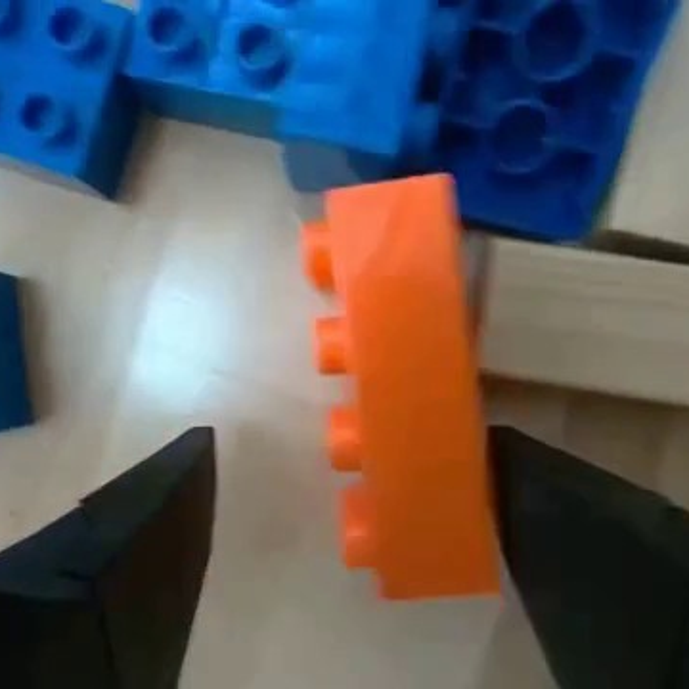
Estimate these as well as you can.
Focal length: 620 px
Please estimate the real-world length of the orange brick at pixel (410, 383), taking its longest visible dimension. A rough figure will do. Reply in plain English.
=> The estimate for the length of the orange brick at pixel (410, 383) is 6 cm.
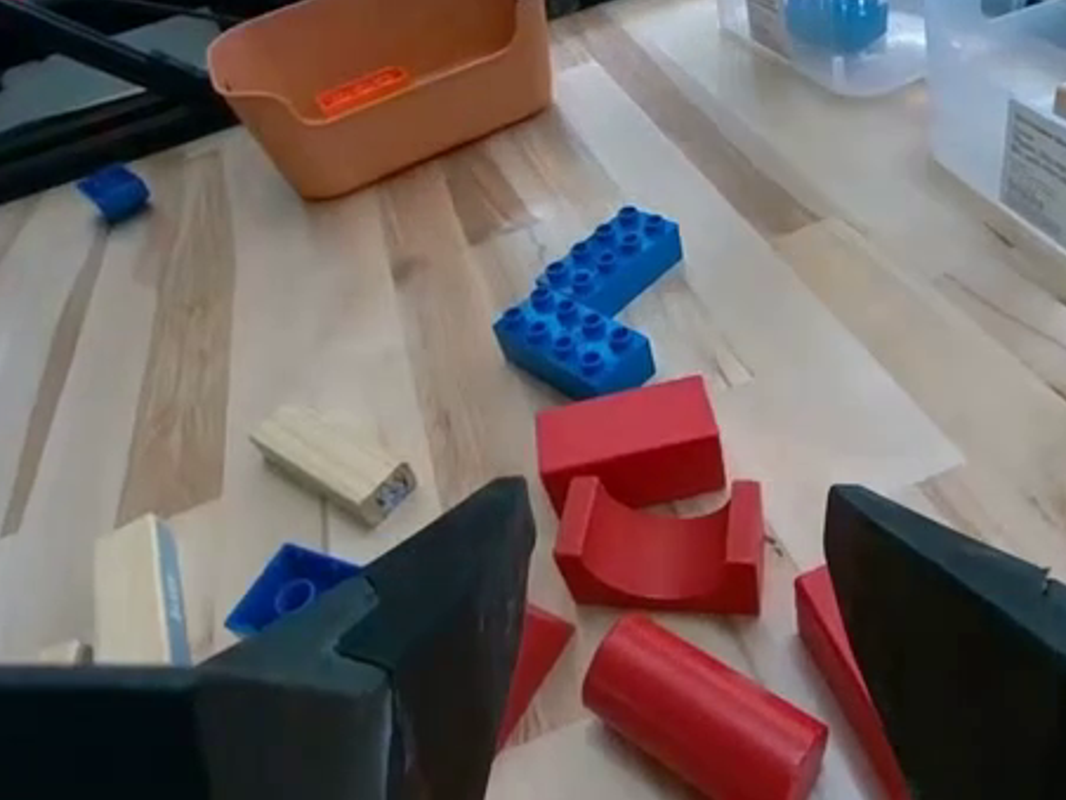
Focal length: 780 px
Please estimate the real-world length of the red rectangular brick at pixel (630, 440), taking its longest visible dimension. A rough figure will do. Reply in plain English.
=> The estimate for the length of the red rectangular brick at pixel (630, 440) is 6 cm.
